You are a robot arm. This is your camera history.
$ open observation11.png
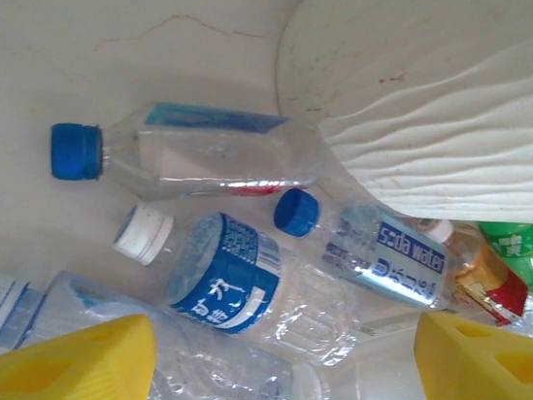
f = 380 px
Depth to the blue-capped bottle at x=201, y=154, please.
I'd say 21.8 centimetres.
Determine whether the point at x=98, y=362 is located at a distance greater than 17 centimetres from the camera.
no
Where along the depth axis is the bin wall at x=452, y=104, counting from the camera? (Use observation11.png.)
17.4 centimetres from the camera.
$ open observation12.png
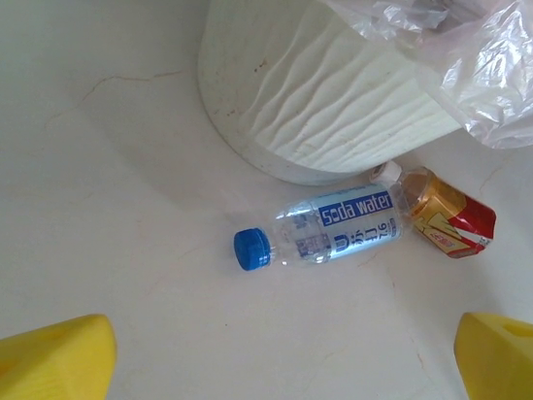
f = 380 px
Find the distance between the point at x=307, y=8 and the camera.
The point at x=307, y=8 sits about 18.3 centimetres away.
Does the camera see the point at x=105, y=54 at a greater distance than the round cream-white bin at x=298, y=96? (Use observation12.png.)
yes
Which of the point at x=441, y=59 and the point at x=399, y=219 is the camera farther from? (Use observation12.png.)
That would be the point at x=399, y=219.
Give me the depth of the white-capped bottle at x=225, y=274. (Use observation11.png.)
Roughly 20.6 centimetres.
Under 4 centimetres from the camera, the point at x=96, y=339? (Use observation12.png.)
no
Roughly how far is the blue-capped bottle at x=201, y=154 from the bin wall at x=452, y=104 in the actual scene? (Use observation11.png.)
Close to 13.3 centimetres.
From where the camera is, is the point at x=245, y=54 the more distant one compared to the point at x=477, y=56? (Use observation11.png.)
yes
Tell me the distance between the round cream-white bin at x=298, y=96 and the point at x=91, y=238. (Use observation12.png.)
About 18.7 centimetres apart.
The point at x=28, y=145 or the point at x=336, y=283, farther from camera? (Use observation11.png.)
The point at x=336, y=283, I'd say.
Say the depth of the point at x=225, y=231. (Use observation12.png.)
About 33.1 centimetres.
